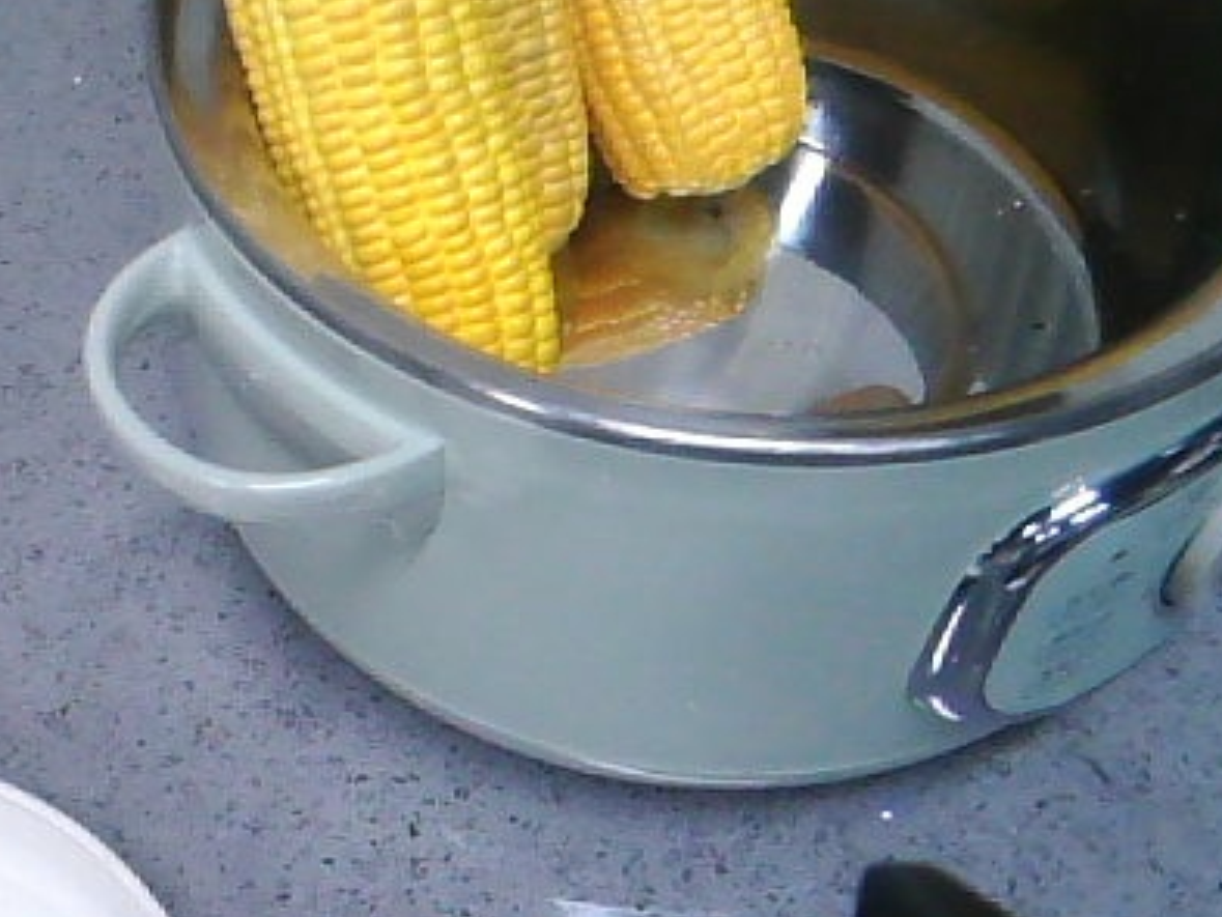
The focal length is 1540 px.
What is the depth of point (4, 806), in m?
0.33
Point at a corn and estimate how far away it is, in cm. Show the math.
Pixel: (691, 63)
Endpoints: (583, 64), (791, 25)
Apparent size = √((791 − 583)² + (64 − 25)²) = 212 px
Actual size ≈ 4.7 cm
Depth = focal length × actual size / apparent size = 1540 × 4.7 / 212 = 34.1 cm
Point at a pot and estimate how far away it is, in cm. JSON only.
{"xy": [837, 536], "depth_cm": 25.5}
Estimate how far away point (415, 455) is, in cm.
25.8
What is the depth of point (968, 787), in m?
0.35
